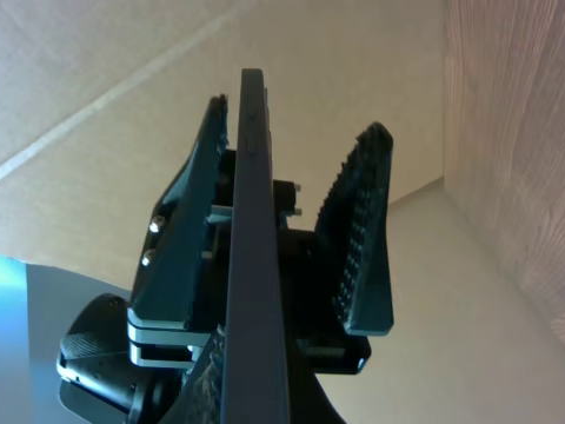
The depth of the spot at pixel (489, 120) is 564 millimeters.
The actual distance between the spot at pixel (413, 345) and the spot at pixel (198, 257) is close to 878 millimeters.
The spot at pixel (413, 345) has a depth from the camera of 890 millimeters.
The spot at pixel (93, 262) lies at roughly 680 millimeters from the camera.
The camera sees the spot at pixel (198, 257) at a depth of 130 millimeters.
The spot at pixel (474, 313) and the spot at pixel (93, 262) sit about 812 millimeters from each other.
In camera coordinates, the spot at pixel (208, 40) has a depth of 427 millimeters.
